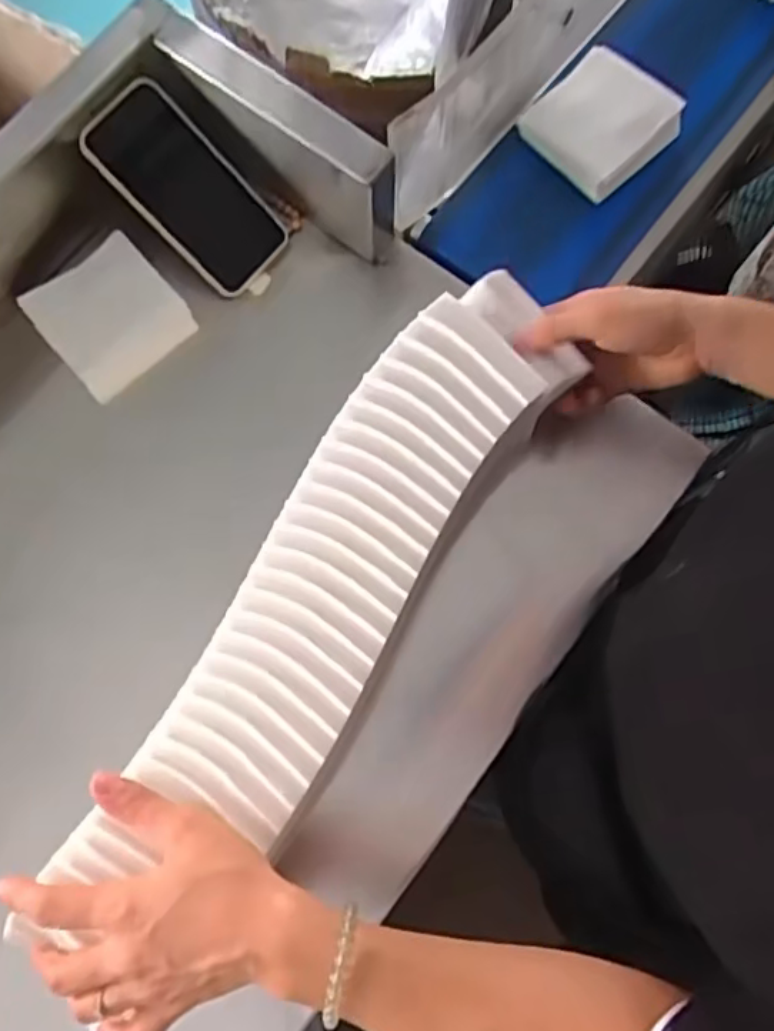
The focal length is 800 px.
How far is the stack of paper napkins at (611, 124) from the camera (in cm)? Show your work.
Opposite edges: (652, 76), (557, 171)
True size across the view: about 10.7 cm
Size in the image = sqrt((652 - 557)^2 + (171 - 76)^2) = 134 px
Distance = focal length * true size / size in the image = 800 * 10.7 / 134 = 63.9 cm
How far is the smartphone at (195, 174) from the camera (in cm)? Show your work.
Opposite edges: (107, 104), (265, 270)
True size across the view: about 17.5 cm
Size in the image = sqrt((265 - 107)^2 + (270 - 104)^2) = 229 px
Distance = focal length * true size / size in the image = 800 * 17.5 / 229 = 61.1 cm
